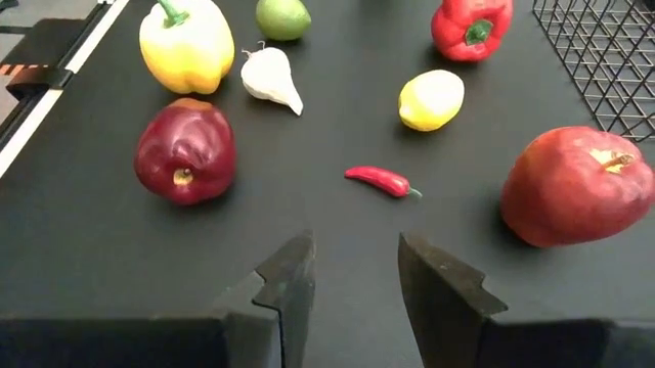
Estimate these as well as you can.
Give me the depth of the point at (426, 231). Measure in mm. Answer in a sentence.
It's about 260 millimetres away.
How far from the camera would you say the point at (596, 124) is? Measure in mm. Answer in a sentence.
I'd say 328 millimetres.
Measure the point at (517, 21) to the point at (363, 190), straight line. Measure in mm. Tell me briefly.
Just about 339 millimetres.
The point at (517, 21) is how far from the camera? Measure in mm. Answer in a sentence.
That's 429 millimetres.
